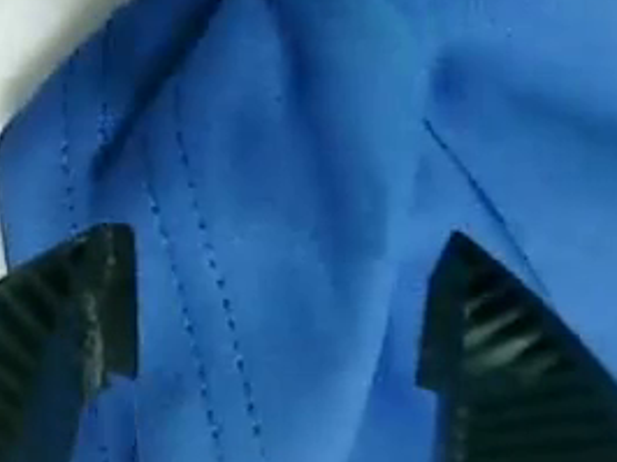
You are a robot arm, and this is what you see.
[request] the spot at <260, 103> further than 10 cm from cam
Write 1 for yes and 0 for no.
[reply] 1
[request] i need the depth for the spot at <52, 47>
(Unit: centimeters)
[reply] That's 14.8 cm.
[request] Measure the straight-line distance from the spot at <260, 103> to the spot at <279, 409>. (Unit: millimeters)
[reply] That's roughly 44 mm.
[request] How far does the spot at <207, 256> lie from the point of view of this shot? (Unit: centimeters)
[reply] The camera is 15.1 cm from the spot at <207, 256>.
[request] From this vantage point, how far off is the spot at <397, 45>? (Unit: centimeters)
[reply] It's 14.2 cm away.
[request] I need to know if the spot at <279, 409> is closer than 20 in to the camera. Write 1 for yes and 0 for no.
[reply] 1
